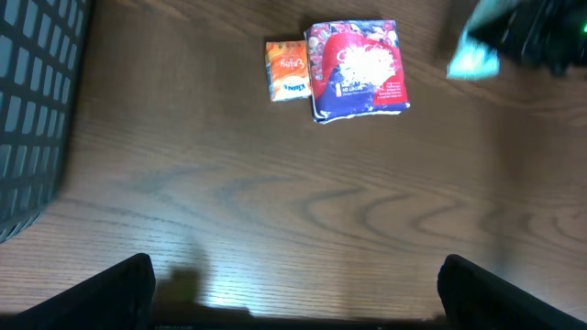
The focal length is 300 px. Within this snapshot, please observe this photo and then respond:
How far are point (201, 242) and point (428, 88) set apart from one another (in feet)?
1.383

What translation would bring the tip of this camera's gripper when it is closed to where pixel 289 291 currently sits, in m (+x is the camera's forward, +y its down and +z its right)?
(0.334, 0.148, -0.007)

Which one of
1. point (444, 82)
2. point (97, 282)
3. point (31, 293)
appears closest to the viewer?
point (97, 282)

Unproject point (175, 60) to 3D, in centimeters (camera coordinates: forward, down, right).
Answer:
(38.6, -13.6, -15.6)

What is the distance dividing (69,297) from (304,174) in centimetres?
37.3

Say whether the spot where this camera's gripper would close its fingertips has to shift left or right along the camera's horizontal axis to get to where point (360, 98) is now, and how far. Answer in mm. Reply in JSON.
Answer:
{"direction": "right", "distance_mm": 87}

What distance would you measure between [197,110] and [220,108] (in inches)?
1.17

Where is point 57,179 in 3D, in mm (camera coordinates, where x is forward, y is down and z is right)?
(348, 16, -281)

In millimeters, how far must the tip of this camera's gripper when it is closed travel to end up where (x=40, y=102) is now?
298

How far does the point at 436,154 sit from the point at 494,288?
0.460 m

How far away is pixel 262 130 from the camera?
1.366 ft

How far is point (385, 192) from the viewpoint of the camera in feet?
1.531

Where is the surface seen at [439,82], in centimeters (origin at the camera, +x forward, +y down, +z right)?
(48.9, -13.8, 23.9)

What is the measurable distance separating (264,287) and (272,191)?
137 millimetres

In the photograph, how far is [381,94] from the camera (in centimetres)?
39.8

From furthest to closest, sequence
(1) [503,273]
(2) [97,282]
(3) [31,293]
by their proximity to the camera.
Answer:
(1) [503,273] → (3) [31,293] → (2) [97,282]

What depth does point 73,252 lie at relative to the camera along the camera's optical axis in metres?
0.360

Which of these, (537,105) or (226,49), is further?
(537,105)

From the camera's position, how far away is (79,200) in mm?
361

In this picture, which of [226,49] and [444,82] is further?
[444,82]

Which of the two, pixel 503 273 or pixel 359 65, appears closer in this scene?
pixel 359 65

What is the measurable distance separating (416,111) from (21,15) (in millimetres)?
474

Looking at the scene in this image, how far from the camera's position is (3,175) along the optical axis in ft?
0.739

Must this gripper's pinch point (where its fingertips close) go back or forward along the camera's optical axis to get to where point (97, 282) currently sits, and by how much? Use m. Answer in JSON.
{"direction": "back", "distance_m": 0.023}

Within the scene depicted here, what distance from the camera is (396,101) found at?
0.407 metres

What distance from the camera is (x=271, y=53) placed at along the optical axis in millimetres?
389

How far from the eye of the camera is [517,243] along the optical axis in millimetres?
537
